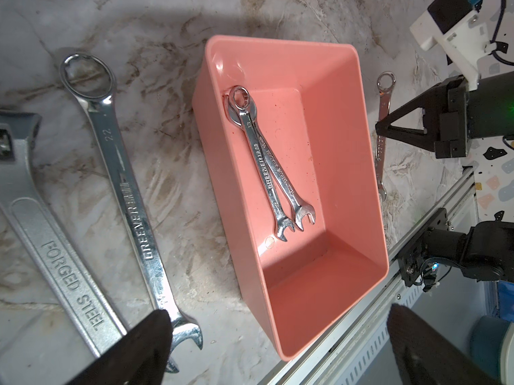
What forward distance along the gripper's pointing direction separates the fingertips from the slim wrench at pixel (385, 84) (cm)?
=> 36.6 cm
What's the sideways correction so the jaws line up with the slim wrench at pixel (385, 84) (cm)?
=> 18.3 cm right
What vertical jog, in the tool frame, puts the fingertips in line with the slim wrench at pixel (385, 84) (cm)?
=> 6.1 cm up
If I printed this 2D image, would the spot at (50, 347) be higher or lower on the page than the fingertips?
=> lower
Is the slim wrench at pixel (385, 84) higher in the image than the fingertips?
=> yes
